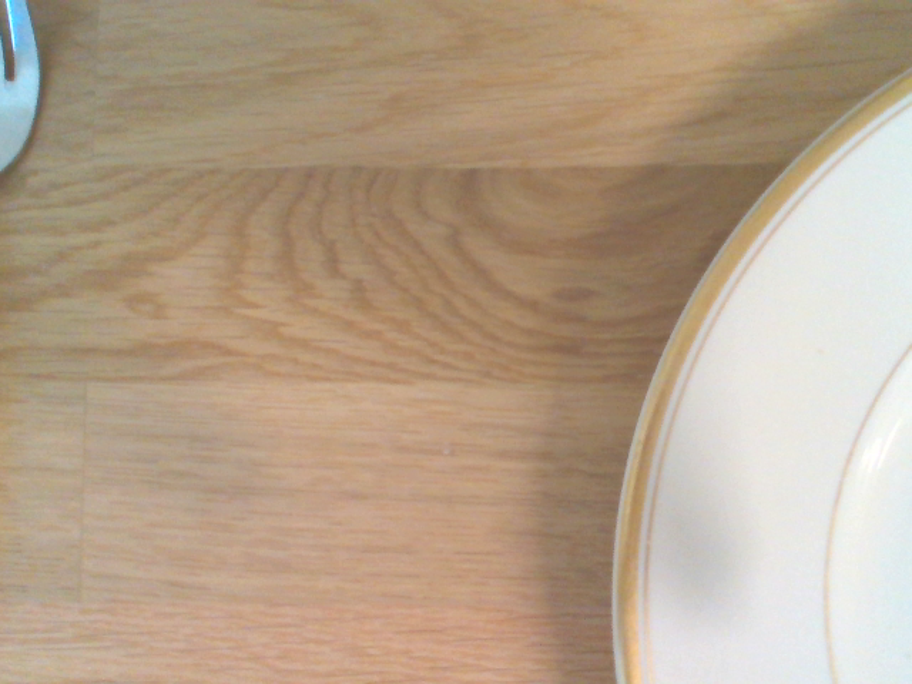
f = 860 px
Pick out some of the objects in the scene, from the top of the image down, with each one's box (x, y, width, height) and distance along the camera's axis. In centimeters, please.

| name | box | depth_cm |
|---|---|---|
| silver metal fork | [0, 0, 40, 171] | 20.6 |
| white plate | [614, 73, 298, 611] | 17.7 |

